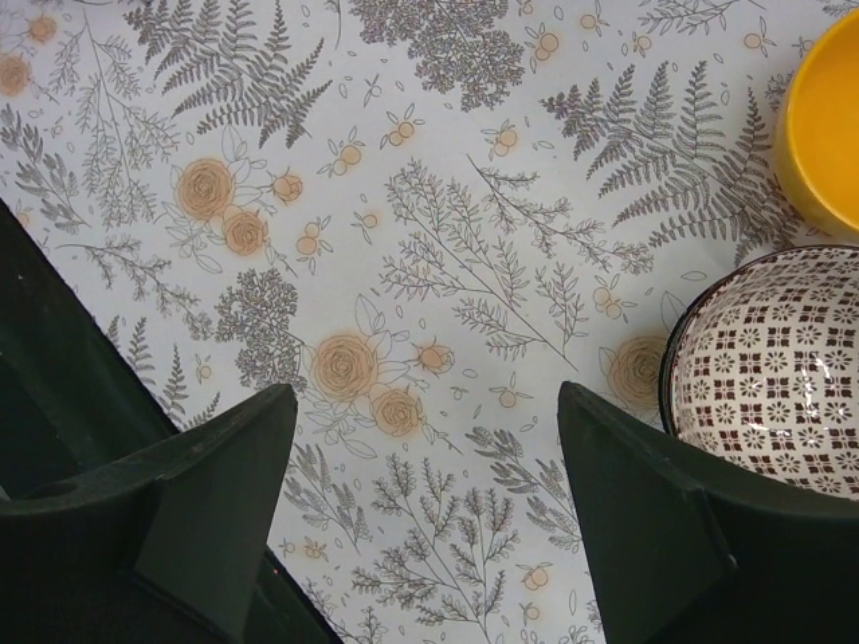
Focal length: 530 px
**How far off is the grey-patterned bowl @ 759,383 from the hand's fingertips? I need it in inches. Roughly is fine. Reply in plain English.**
The distance separating the grey-patterned bowl @ 759,383 from the fingertips is 7 inches.

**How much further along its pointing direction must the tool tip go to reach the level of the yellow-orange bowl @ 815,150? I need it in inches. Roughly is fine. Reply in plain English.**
The remaining forward travel before the fingers are even with the yellow-orange bowl @ 815,150 is 6 inches.

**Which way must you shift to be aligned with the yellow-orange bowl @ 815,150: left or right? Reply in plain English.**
The lateral correction needed for the yellow-orange bowl @ 815,150 is to the right.

